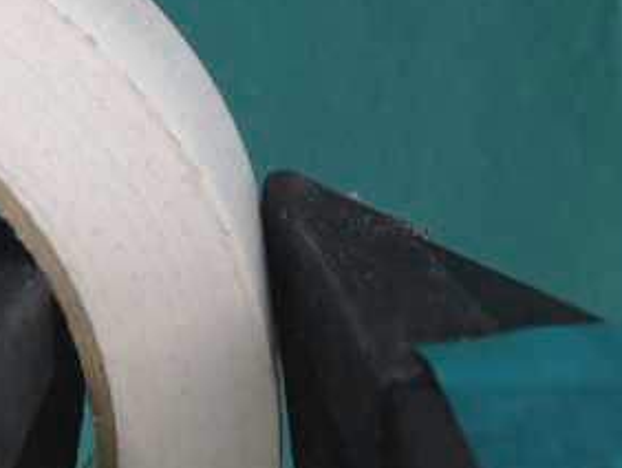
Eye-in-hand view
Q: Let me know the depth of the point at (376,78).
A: 0.320m
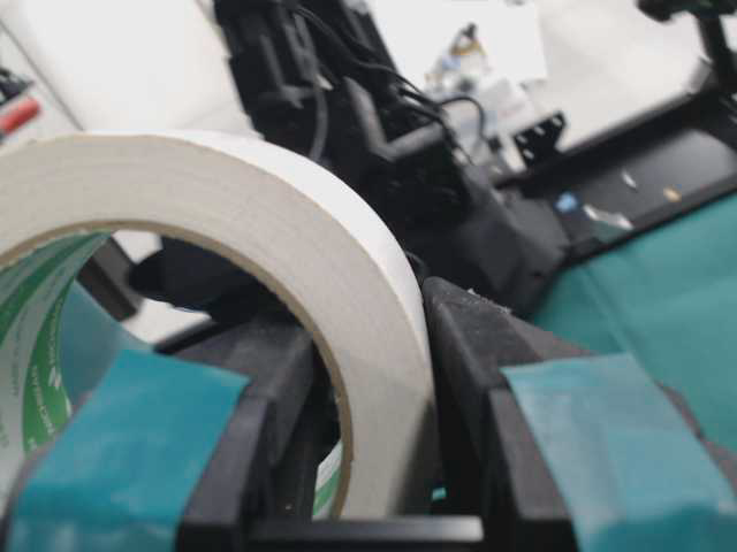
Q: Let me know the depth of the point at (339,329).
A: 0.114m
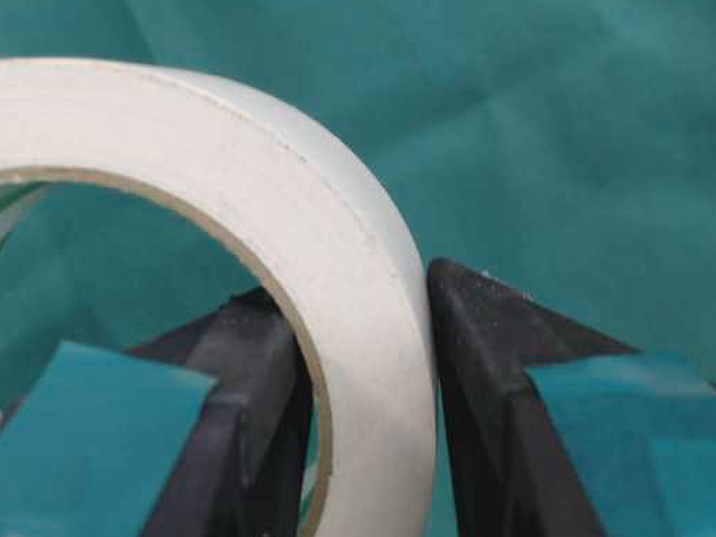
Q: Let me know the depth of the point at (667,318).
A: 0.258m
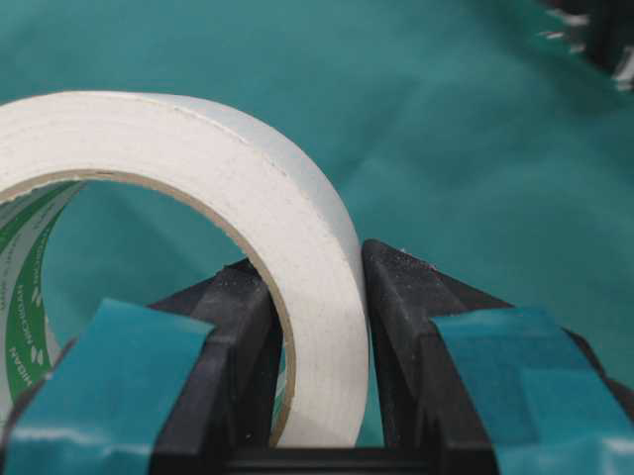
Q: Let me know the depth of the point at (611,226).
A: 0.291m
